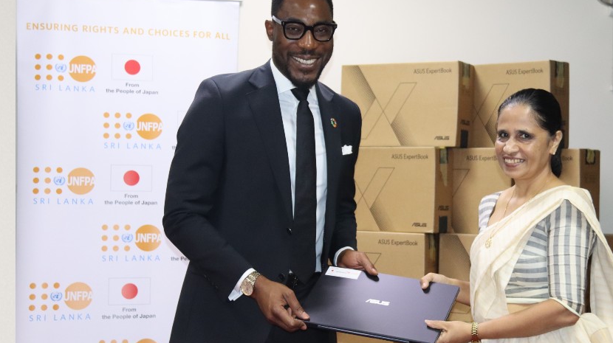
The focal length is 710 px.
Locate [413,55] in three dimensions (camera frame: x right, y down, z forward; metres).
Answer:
(0.63, -0.69, 4.19)

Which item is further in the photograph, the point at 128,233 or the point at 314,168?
the point at 128,233

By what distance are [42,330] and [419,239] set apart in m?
1.78

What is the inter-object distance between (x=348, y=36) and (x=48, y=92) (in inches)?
69.2

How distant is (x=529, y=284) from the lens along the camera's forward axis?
1.81m

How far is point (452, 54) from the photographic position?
416cm

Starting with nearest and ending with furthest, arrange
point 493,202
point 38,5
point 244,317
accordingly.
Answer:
point 244,317, point 493,202, point 38,5

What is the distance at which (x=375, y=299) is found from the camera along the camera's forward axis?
1.75m

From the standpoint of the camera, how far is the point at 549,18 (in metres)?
4.06

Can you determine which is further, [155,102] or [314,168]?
[155,102]

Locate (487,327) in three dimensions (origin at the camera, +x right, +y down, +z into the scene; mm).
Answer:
(462, 399, 1798)

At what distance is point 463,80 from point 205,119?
6.19 feet

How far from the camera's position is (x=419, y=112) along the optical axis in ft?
10.9

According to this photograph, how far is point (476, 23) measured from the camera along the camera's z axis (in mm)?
4132

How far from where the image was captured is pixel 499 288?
72.6 inches

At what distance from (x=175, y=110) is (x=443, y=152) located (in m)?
1.28

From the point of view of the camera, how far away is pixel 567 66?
132 inches

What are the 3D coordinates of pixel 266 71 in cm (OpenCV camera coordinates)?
(-10, -26, 186)

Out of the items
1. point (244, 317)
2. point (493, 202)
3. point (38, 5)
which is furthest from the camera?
point (38, 5)

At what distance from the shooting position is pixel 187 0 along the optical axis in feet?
11.2

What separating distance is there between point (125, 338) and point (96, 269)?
35 centimetres

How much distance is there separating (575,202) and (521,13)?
8.50 feet
